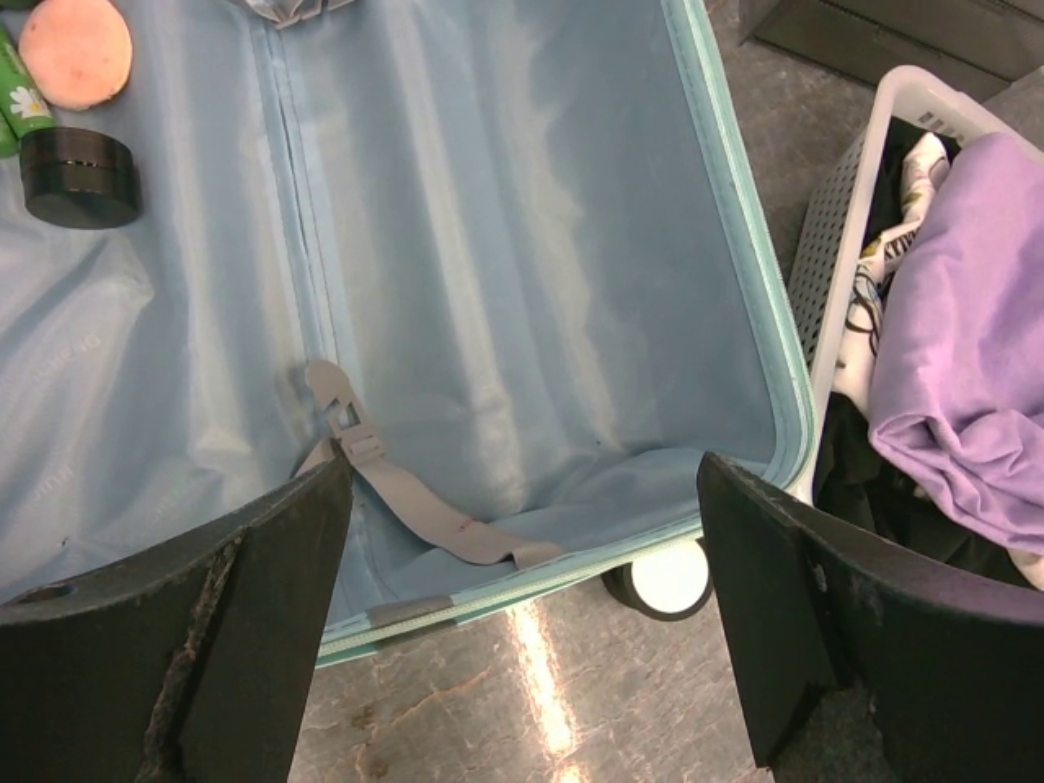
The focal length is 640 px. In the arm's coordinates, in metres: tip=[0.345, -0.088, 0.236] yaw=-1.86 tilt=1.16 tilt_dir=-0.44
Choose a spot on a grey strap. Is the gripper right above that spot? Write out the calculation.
Grey strap: at (416, 504)
Where the gripper would land: (406, 522)
Error right in the image ~ 0.006 m
Error up in the image ~ 0.009 m
Image right, in the arm's axes = (cos(yaw), sin(yaw)) = (cos(-1.86), sin(-1.86)) = (-0.285, -0.958)
Image up, in the arm's axes = (-sin(yaw), cos(yaw)) = (0.958, -0.285)
Move = error right * image right + error up * image up = 0.006 * (-0.285, -0.958) + 0.009 * (0.958, -0.285) = (0.007, -0.008) m
Target = tip + move = (0.345, -0.088) + (0.007, -0.008) = (0.352, -0.096) m
Distance to move = sqrt(0.007**2 + (-0.008)**2) = 0.011 m
Lined up (within 0.02 m)? 0.011 < 0.02, so yes
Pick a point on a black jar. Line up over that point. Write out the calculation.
Black jar: at (79, 175)
Where the gripper would land: (406, 522)
Error right in the image ~ -0.161 m
Error up in the image ~ 0.152 m
Image right, in the arm's axes = (cos(yaw), sin(yaw)) = (cos(-1.86), sin(-1.86)) = (-0.285, -0.958)
Image up, in the arm's axes = (-sin(yaw), cos(yaw)) = (0.958, -0.285)
Move = error right * image right + error up * image up = -0.161 * (-0.285, -0.958) + 0.152 * (0.958, -0.285) = (0.192, 0.111) m
Target = tip + move = (0.345, -0.088) + (0.192, 0.111) = (0.537, 0.023) m
Distance to move = sqrt(0.192**2 + 0.111**2) = 0.222 m
Lined up before moving (within 0.02 m)? 0.222 >= 0.02, so no
